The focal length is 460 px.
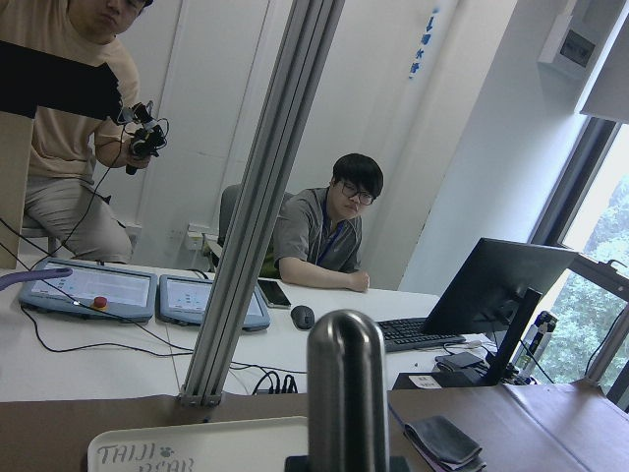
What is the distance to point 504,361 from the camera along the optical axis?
132.1 cm

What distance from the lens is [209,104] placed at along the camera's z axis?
2494mm

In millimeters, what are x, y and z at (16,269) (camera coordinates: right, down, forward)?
(-768, 80, 1171)

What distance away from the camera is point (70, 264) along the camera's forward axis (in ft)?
4.014

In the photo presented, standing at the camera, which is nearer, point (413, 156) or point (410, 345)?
point (410, 345)

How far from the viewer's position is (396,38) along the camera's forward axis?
8.936ft

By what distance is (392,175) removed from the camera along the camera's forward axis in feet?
9.082

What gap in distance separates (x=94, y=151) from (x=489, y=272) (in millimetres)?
1448

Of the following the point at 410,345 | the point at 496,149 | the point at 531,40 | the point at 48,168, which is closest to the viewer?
the point at 410,345

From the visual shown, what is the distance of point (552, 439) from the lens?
1037 millimetres

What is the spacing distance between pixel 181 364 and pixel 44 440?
411 mm

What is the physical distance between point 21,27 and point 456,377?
1.638 m

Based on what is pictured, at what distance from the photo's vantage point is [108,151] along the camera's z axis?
65.23 inches

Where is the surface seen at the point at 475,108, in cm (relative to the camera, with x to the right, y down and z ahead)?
(81.9, -66.5, 233.7)

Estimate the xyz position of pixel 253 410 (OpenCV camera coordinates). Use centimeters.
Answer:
(-11.0, 30.6, 81.5)

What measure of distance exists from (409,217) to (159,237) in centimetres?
146.0

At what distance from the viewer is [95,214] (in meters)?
1.481

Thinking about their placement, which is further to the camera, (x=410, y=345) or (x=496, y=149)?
(x=496, y=149)

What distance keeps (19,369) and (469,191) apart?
227.8 cm

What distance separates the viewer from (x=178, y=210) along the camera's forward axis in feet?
8.750

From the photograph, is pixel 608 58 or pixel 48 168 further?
pixel 608 58

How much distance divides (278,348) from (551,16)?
2200 millimetres

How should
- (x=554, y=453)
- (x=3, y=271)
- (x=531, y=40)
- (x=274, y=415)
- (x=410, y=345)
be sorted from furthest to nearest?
(x=531, y=40) > (x=410, y=345) > (x=3, y=271) > (x=554, y=453) > (x=274, y=415)
